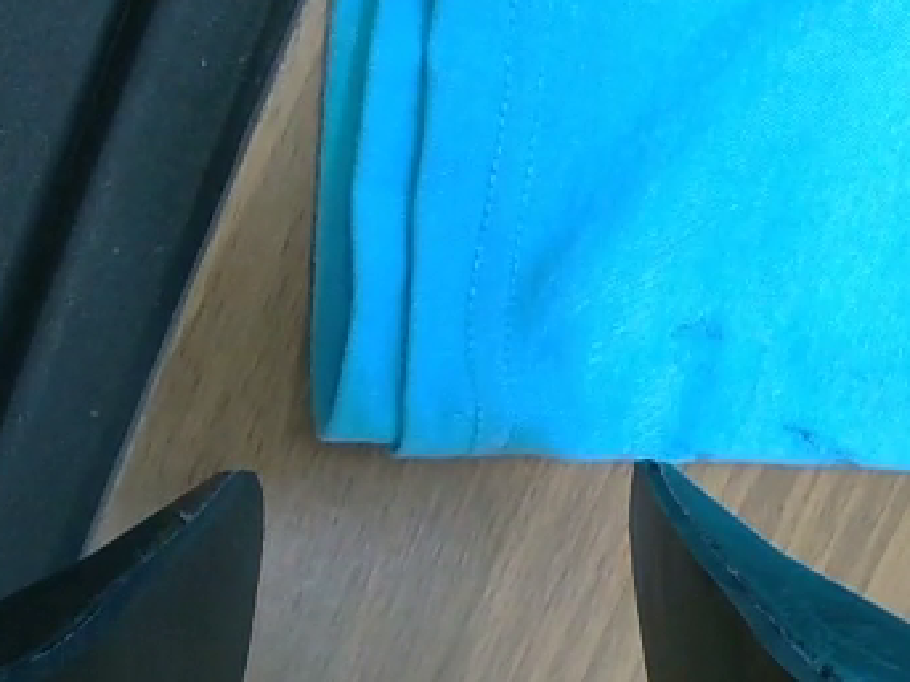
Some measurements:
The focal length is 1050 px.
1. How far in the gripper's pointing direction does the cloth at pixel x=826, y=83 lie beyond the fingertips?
Still 2.6in.
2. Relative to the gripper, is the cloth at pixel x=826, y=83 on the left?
no
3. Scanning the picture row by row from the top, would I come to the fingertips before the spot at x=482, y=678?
Yes.
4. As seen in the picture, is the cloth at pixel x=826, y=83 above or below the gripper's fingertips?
In the picture, the cloth at pixel x=826, y=83 is above the gripper's fingertips.
